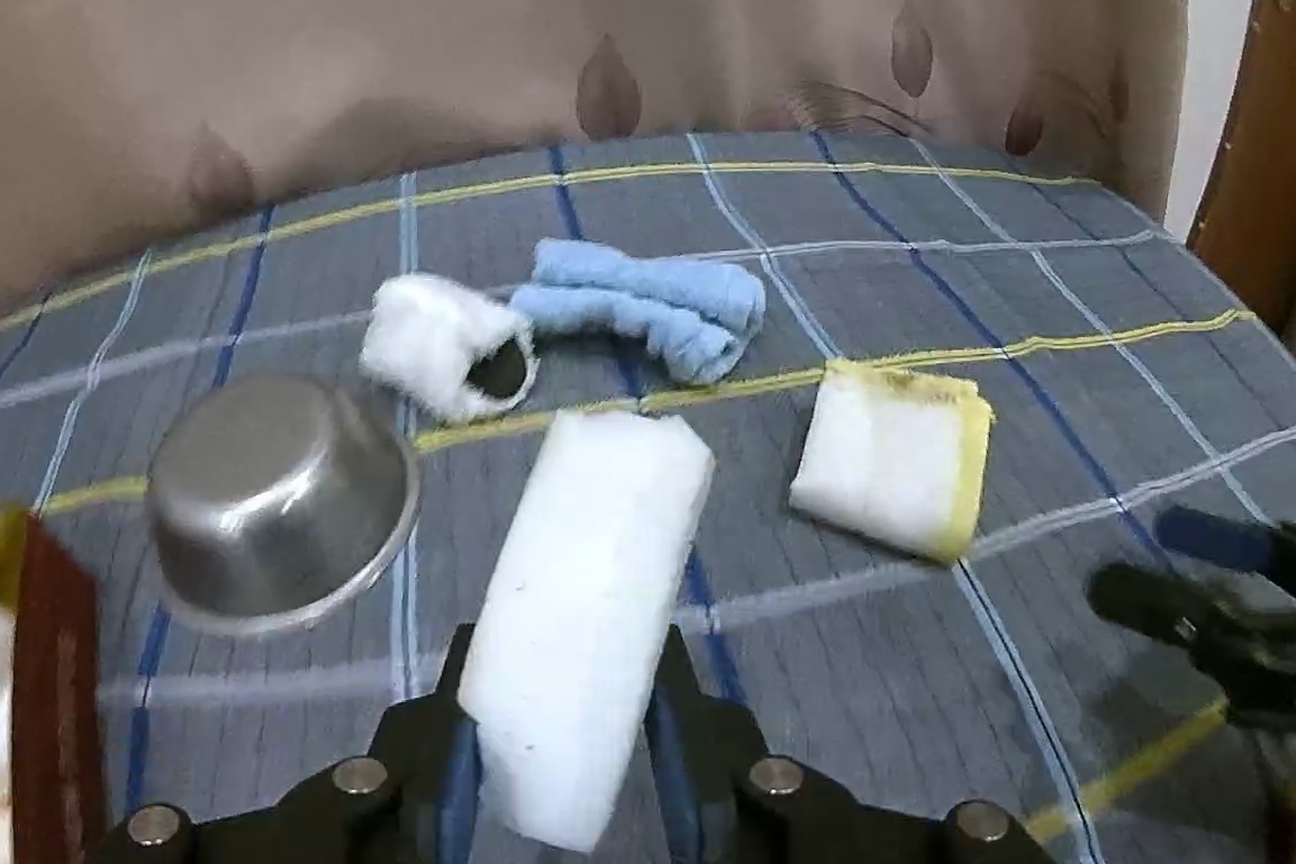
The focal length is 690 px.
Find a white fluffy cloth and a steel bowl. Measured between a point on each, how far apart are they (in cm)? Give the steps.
White fluffy cloth: at (436, 328), depth: about 28.8 cm
Steel bowl: at (280, 496), depth: about 23.1 cm
Offset across the image: about 8.3 cm
Depth offset = 28.8 - 23.1 = 5.7 cm
Straight-line distance = sqrt(offset across the image^2 + depth offset^2) = sqrt(8.3^2 + 5.7^2) = 10.1 cm
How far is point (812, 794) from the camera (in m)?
0.070
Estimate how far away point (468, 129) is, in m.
0.445
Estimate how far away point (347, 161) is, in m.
0.435
